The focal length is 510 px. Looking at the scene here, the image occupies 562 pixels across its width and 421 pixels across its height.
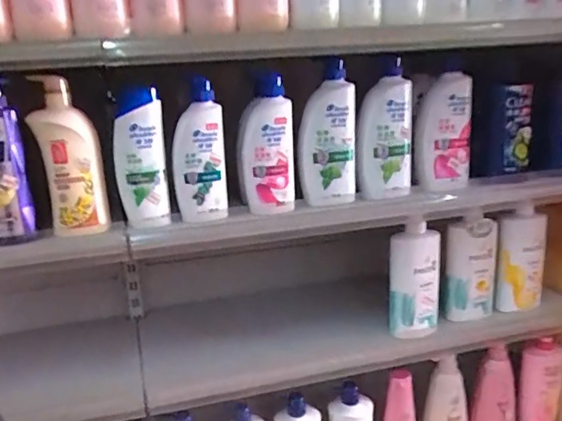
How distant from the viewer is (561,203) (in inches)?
42.62

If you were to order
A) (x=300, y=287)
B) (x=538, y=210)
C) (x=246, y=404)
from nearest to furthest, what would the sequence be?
(x=246, y=404), (x=538, y=210), (x=300, y=287)

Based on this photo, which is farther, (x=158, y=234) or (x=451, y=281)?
(x=451, y=281)

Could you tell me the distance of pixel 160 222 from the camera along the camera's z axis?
785mm

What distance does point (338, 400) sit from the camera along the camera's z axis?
1.034 metres

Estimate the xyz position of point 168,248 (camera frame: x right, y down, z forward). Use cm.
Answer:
(-18.1, 6.1, 79.8)

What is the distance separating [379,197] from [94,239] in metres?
0.494

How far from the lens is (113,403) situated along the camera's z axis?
826 mm

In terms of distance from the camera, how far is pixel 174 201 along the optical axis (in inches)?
30.36

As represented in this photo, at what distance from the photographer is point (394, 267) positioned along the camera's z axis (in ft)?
3.303

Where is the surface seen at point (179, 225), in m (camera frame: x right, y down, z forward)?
(-0.161, 0.024, 0.789)

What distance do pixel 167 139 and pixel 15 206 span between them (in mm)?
236

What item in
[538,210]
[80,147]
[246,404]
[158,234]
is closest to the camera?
[80,147]

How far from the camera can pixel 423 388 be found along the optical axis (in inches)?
44.43

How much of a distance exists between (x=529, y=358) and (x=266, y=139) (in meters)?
0.861

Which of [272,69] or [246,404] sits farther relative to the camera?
[246,404]

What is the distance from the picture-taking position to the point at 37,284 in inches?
41.96

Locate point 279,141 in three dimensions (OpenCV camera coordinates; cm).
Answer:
(-0.3, -10.8, 79.7)

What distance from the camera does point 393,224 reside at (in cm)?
94.3

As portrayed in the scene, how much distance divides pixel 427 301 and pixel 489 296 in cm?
17.9

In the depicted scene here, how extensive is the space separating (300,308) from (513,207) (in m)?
0.513

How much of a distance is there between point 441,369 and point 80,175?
2.767ft

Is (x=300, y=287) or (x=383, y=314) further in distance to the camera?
(x=300, y=287)
